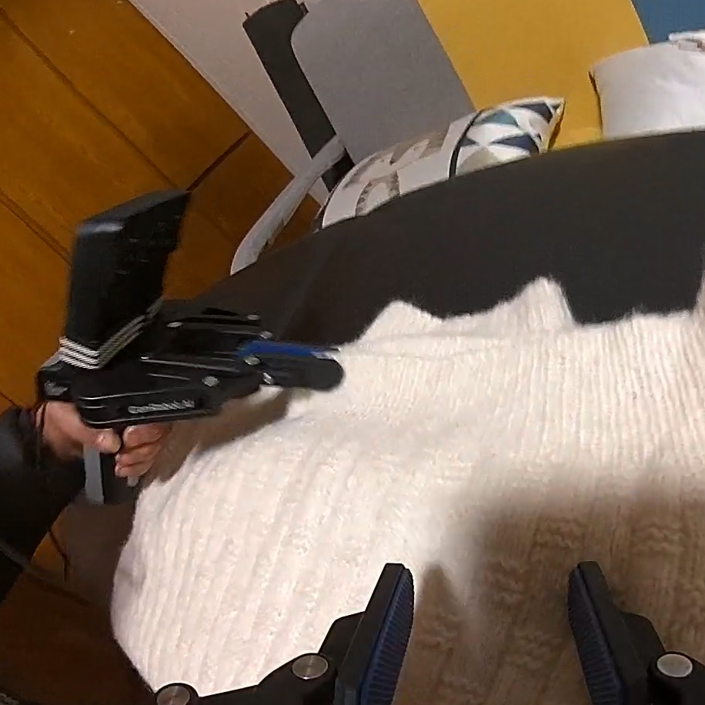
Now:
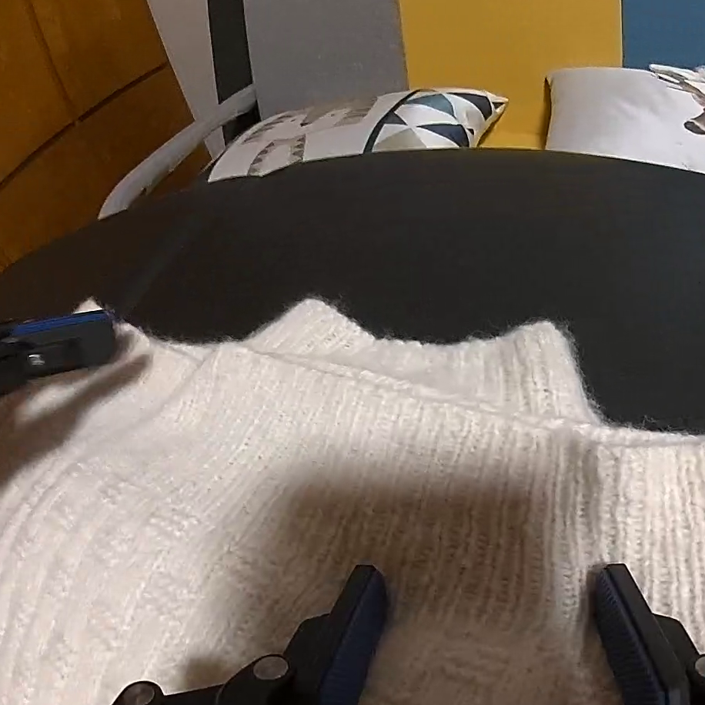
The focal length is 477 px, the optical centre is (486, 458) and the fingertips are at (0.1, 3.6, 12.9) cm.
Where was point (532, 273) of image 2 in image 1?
[573, 250]
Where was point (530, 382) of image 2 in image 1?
[530, 317]
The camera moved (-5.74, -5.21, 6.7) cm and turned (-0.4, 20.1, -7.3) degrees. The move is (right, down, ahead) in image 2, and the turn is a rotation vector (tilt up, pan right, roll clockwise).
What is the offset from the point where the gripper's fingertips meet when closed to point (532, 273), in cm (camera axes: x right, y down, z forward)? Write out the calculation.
In image 1: (573, 250)
Lens distortion: significant, but it mostly cancels in the depth
Corrected for the turn = (573, 250) rotated by (0.4, -20.1, 7.3) degrees = (430, 250)
Parallax in x = 430 - 532 = -102 px
Pixels from centre = 430 - 486 = -56 px
Depth = (focal length * move right - pixels from centre * move ahead) / parallax = (477 * (-5.74) - (-56) * 6.7) / (-102) = (-2737.98 - (-375.2)) / (-102) = -2362.78 / (-102) = 23.2 cm
Right of the camera: about 2.4 cm
Down from the camera: about -9.5 cm
From the fingertips = (right, down, depth) - fingertips = (2.4, -9.5, 23.2) - (0.1, 3.6, 12.9) = (2.3, -13.1, 10.3) cm
Would the fingertips close on that exact spot? no
